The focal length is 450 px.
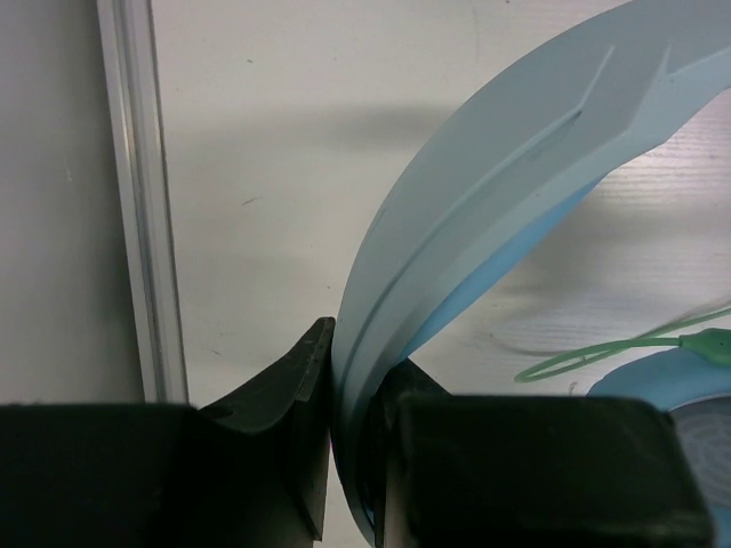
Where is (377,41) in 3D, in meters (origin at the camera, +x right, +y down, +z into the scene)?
(0.005, -0.134, 0.248)

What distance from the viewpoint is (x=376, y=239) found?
0.098 meters

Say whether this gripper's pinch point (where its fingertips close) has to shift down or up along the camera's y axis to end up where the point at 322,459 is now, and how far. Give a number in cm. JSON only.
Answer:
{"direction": "down", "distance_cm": 2.8}

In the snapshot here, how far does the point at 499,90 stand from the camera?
8.6 cm

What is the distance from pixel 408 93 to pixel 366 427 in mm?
210

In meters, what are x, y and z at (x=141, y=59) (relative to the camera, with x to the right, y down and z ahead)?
(-0.135, -0.131, 0.262)

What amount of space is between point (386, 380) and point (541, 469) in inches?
2.46

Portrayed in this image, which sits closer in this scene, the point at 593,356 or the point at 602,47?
the point at 602,47

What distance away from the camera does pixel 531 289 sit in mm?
277

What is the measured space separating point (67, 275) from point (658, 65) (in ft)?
1.167

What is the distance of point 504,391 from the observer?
0.295 meters

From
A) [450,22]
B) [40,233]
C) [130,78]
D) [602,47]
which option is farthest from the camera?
[40,233]

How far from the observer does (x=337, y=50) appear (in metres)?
0.251

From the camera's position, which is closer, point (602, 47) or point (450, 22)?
point (602, 47)

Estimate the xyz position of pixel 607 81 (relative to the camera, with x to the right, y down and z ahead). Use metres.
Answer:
(0.039, -0.032, 0.072)

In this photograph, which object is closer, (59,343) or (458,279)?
(458,279)

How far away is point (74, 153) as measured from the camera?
0.302 metres

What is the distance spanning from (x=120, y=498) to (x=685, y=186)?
0.310 meters

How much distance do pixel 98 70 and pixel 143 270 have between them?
0.136 metres

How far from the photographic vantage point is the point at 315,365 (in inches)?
4.02

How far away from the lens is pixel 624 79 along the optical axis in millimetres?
70

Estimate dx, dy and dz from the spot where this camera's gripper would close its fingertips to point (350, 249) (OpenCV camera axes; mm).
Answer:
(-6, -35, 129)

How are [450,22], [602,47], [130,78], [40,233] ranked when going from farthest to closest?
1. [40,233]
2. [130,78]
3. [450,22]
4. [602,47]

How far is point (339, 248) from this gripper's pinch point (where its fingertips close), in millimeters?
134

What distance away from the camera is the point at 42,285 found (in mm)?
299

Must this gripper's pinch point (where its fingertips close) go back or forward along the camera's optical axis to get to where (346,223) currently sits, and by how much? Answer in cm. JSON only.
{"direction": "forward", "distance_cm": 12.5}

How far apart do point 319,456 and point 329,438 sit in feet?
0.072
